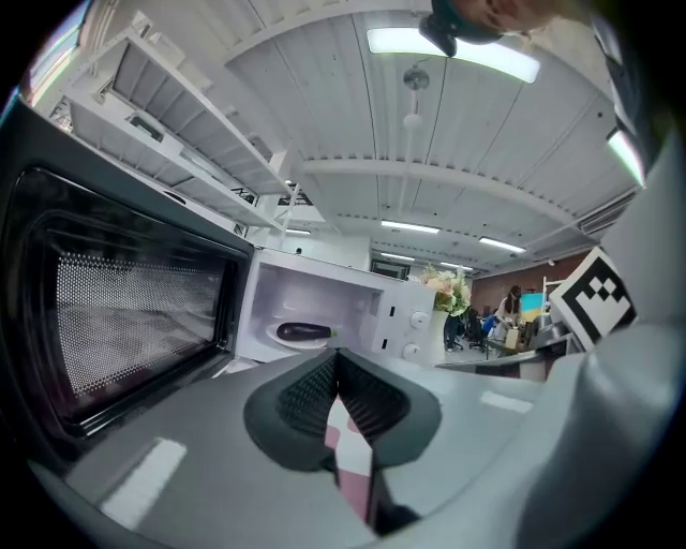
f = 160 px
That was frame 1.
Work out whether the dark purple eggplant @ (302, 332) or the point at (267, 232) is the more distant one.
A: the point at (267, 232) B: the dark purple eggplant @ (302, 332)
A
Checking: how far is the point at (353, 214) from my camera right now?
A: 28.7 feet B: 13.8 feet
B
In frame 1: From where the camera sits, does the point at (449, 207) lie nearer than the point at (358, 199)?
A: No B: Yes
B
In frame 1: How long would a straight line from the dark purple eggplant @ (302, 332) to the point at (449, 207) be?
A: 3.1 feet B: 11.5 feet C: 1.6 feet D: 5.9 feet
B
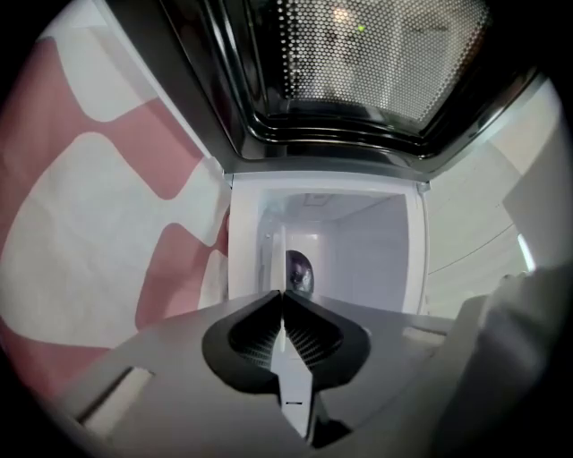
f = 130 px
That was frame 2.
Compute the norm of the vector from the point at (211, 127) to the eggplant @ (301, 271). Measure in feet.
0.5 feet
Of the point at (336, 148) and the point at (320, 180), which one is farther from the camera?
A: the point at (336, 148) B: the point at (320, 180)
B
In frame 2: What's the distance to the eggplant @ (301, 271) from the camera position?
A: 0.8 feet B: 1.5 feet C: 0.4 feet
C
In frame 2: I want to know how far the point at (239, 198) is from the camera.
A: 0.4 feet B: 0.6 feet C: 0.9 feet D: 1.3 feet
A
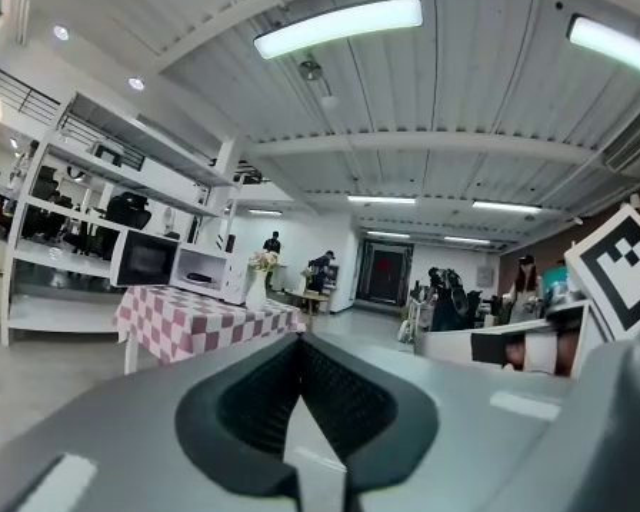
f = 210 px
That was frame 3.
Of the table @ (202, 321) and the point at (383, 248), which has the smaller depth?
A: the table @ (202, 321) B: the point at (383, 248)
A
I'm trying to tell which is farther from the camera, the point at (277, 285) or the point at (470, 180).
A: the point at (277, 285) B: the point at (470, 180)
A
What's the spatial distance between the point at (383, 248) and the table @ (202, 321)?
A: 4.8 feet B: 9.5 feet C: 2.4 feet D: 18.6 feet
D
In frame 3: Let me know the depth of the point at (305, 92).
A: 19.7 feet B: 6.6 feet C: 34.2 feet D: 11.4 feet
B
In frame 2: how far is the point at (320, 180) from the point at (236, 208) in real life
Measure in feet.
0.3 feet
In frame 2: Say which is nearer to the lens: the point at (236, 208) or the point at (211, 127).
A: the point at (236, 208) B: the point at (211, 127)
B
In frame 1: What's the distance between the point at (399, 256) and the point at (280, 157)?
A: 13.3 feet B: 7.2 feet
A
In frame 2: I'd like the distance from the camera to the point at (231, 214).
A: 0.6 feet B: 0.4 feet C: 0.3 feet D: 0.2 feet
B
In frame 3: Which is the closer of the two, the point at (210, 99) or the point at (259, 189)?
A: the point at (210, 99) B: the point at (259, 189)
A
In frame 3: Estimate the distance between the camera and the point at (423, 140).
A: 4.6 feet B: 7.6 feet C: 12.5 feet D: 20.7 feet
B
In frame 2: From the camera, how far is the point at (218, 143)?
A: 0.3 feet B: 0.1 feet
A
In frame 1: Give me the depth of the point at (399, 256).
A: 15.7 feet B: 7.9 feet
A
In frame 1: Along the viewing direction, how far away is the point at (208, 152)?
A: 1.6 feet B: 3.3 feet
B
